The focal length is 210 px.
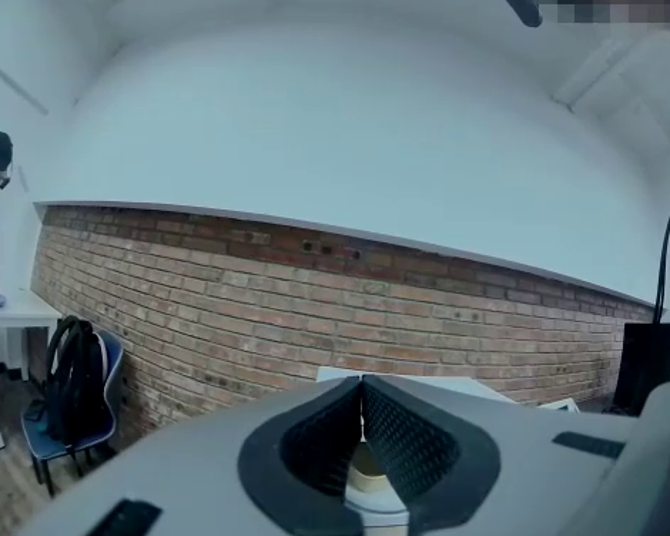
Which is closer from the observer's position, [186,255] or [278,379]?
[278,379]

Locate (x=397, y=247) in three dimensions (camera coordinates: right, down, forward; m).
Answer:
(0.250, -0.085, 0.844)

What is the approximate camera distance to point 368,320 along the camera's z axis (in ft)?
2.613

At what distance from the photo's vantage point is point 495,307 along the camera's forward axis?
0.793 m

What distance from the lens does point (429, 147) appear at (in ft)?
2.554

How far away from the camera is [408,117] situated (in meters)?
0.803

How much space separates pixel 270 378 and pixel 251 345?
14.6 centimetres

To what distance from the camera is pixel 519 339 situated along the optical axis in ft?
2.503

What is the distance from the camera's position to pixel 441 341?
77.6 centimetres

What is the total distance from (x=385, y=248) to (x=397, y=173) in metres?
0.298

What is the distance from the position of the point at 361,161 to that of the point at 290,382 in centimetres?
88.5

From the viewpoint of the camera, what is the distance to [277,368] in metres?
0.772

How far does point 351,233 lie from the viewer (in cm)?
74.8

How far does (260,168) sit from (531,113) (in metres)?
1.571

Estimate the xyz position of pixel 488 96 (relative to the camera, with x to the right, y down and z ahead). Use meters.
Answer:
(0.829, -0.979, 0.844)

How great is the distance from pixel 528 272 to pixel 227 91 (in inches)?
67.61

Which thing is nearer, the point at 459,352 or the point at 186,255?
the point at 459,352

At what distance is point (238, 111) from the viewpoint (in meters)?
0.815

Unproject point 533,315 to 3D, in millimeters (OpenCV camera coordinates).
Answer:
(954, 228, 779)

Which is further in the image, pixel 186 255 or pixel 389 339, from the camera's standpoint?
pixel 186 255

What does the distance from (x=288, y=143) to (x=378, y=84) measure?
540 millimetres
